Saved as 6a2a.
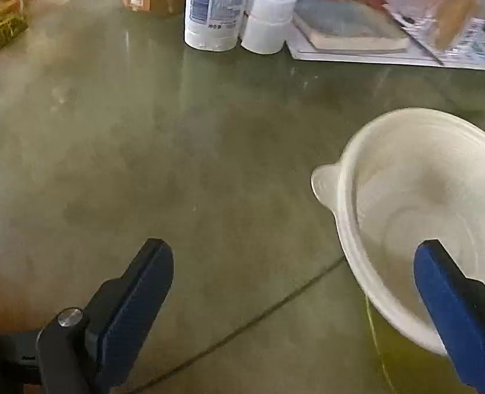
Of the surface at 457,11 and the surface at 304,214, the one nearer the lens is the surface at 304,214.
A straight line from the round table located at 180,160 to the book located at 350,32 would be 18cm long.
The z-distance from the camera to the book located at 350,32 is 27cm.
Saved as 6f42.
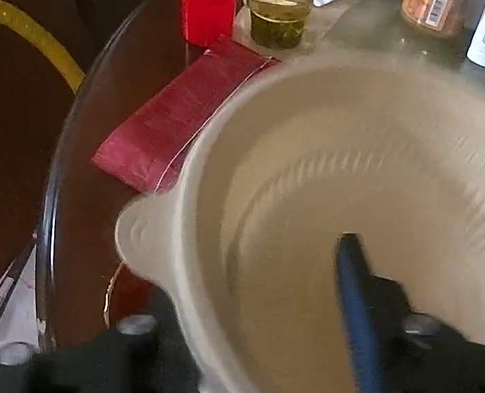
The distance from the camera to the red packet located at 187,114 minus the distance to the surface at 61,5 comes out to -69cm.
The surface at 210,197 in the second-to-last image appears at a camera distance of 23cm.
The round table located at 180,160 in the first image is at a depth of 24cm.
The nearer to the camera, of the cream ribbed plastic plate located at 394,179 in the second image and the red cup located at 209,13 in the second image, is the cream ribbed plastic plate.
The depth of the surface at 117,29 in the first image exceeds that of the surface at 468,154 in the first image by 9cm.
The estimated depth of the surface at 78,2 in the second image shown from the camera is 109cm.
